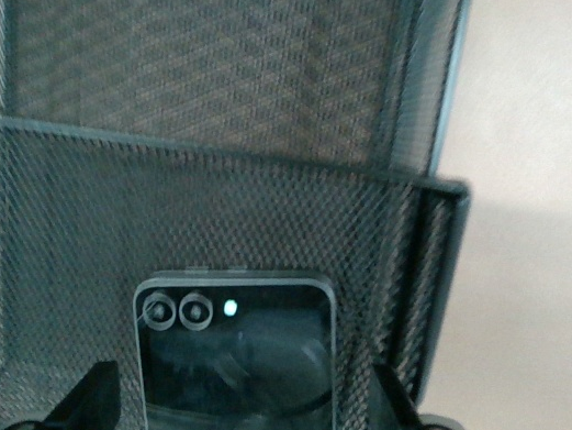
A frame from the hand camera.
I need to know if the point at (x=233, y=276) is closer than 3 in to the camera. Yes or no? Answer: no
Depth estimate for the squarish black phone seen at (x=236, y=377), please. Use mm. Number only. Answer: 154
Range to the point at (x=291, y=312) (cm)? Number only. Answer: 15.0
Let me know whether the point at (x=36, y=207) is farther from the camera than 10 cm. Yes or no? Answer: yes
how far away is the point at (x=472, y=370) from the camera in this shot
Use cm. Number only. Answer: 30.9
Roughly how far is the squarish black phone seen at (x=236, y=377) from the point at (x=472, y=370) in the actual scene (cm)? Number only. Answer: 22.5
